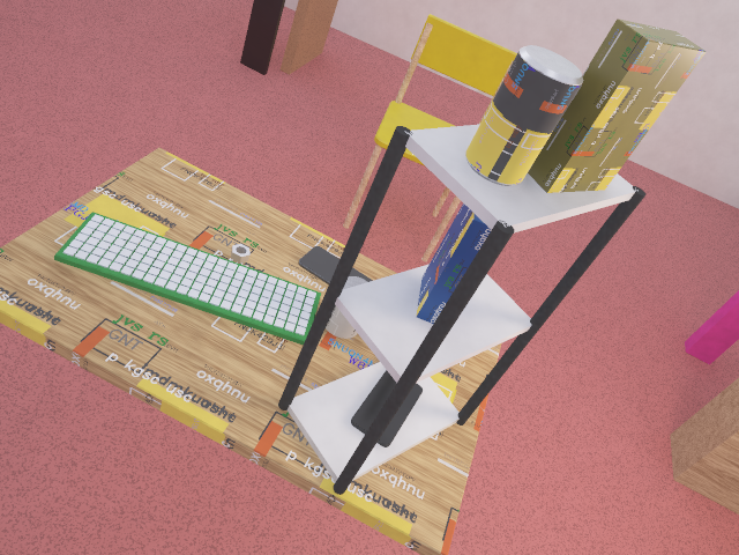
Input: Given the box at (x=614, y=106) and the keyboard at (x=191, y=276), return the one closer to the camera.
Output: box
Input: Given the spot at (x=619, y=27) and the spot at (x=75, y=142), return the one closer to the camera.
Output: spot at (x=619, y=27)
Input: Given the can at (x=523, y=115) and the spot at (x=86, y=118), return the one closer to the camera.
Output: can at (x=523, y=115)
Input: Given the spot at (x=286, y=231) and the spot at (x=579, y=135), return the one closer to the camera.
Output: spot at (x=579, y=135)
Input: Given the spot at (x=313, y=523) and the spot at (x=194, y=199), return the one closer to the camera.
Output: spot at (x=194, y=199)
